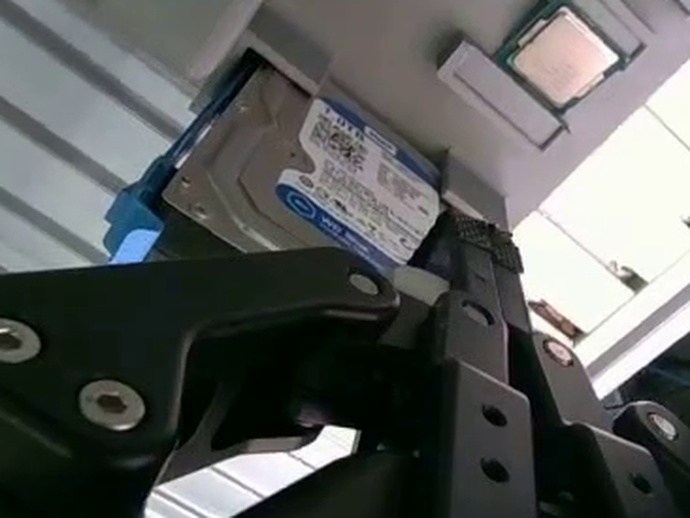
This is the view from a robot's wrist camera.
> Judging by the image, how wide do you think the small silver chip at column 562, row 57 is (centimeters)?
3.4 centimeters
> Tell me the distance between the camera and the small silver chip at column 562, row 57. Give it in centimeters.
28.7 centimeters
